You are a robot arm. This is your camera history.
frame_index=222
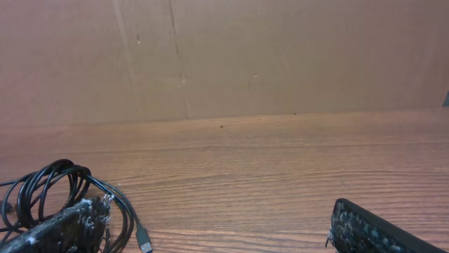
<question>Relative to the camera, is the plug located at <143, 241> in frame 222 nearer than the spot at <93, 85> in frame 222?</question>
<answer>yes</answer>
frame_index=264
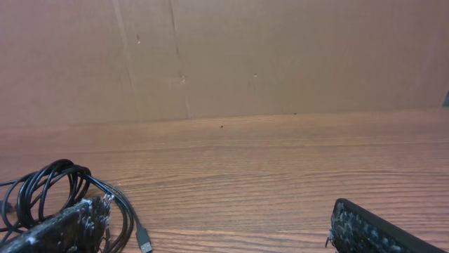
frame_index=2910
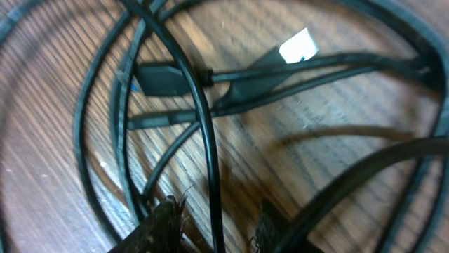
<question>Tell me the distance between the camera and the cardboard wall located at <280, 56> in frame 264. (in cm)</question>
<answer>Close to 55.9 centimetres.</answer>
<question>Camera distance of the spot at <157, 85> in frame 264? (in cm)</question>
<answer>Maybe 62.2 centimetres.</answer>
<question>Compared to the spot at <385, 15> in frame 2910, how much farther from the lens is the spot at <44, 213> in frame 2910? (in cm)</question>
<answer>Close to 3.4 centimetres.</answer>
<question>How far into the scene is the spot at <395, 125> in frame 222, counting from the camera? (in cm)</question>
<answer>It's 50.6 centimetres away.</answer>
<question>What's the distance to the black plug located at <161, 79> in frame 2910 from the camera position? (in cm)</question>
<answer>Roughly 10.1 centimetres from the viewpoint.</answer>
